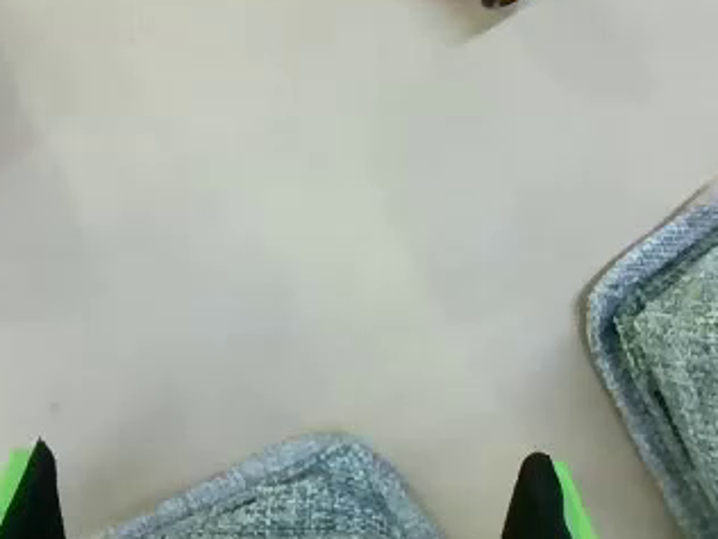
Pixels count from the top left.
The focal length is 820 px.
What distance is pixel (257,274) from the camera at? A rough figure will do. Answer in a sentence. From where the picture was taken, pixel (257,274) is about 24 cm away.
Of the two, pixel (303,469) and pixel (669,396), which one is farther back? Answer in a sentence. Of the pair pixel (303,469) and pixel (669,396), the one farther out is pixel (303,469).
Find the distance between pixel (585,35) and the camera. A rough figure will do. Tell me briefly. Pixel (585,35) lies at roughly 25 cm from the camera.
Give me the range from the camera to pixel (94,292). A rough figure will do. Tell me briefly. The camera's distance to pixel (94,292) comes out to 24 cm.
